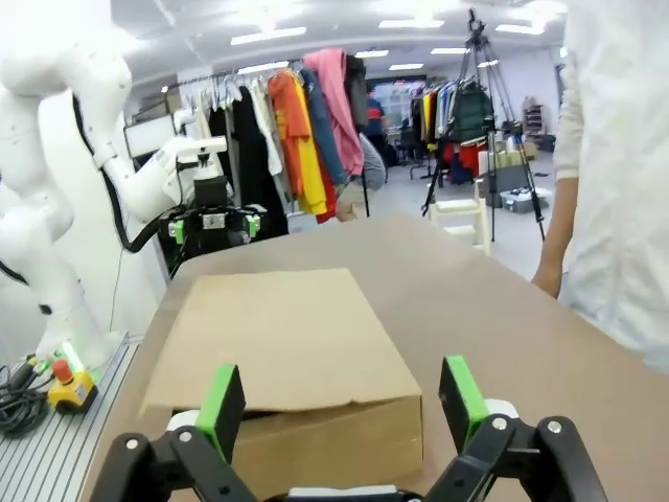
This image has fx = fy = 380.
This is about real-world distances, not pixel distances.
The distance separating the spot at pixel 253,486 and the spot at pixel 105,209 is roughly 1.68 meters.
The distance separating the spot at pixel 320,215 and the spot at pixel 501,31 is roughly 5.41 meters.
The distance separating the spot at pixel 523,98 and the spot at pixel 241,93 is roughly 5.39 meters.
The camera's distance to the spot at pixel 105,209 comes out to 1.53 meters.
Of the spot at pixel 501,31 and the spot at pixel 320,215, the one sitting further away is the spot at pixel 501,31.
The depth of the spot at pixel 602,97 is 0.36 meters.
